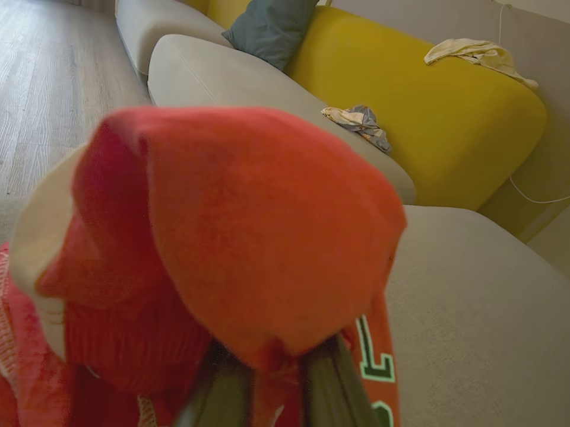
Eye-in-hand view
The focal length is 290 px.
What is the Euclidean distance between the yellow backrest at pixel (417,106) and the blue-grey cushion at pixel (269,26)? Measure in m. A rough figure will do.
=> 0.76
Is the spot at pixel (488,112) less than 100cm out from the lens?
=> yes
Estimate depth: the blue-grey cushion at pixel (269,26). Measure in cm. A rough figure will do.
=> 125
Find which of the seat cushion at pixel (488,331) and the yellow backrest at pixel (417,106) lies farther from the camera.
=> yellow backrest
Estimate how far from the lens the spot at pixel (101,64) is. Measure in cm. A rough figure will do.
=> 147
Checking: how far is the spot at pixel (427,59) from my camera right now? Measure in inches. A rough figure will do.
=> 35
